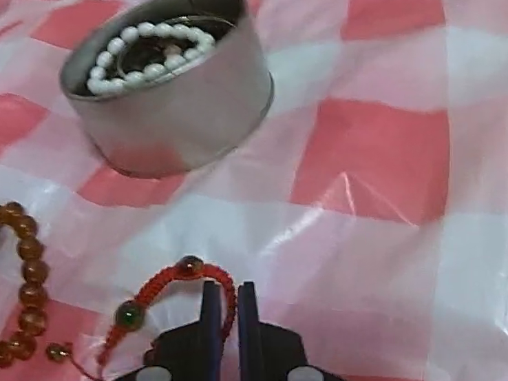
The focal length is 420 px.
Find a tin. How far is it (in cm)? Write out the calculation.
Position in the image: (186, 131)
Edge pixels: (83, 129), (259, 42)
Size in the image = √((259 - 83)² + (129 - 42)²) = 196 px
Actual size ≈ 9.0 cm
Depth = focal length · actual size / size in the image = 420 · 9.0 / 196 = 19.3 cm
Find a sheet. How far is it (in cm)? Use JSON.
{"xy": [503, 180], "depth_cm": 12.1}
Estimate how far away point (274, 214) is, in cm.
14.8
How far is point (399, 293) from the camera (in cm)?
11.7
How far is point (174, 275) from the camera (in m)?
0.139
